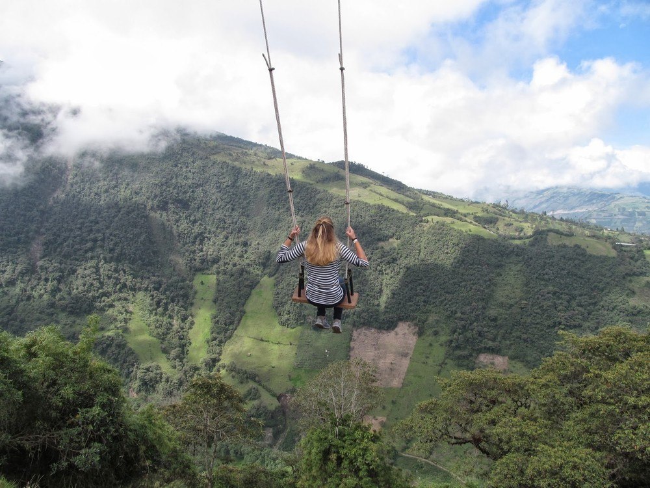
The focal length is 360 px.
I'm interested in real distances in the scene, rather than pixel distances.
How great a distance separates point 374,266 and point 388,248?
4.84 metres

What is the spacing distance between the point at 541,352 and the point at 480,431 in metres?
41.5

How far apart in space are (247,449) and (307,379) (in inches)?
508

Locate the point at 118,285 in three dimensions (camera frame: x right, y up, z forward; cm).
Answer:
(-4200, -853, 7281)

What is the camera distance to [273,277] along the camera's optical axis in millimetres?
75000

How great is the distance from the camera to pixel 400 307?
58750 millimetres

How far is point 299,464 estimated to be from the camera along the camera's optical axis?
669 inches

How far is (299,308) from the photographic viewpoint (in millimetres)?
64125

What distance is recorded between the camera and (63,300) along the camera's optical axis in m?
66.2

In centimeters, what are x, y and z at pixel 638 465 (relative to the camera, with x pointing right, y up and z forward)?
(804, -567, 917)

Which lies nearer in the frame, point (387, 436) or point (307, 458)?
point (307, 458)

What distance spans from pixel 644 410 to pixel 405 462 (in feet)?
102

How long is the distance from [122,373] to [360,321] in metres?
36.5

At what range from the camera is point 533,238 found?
66562 mm

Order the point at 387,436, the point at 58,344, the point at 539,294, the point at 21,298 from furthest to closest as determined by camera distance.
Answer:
the point at 21,298
the point at 539,294
the point at 387,436
the point at 58,344

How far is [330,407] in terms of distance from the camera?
60.6 ft

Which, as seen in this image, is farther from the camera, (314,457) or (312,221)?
(312,221)

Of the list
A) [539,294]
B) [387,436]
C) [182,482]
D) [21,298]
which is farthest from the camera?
[21,298]

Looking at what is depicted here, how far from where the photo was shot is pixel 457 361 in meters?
49.8

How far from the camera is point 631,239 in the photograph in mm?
78062

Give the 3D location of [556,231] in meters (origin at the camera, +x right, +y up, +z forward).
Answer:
(43.44, 2.25, 67.06)

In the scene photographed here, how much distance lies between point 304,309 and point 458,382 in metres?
50.5

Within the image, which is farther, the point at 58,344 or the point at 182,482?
the point at 182,482
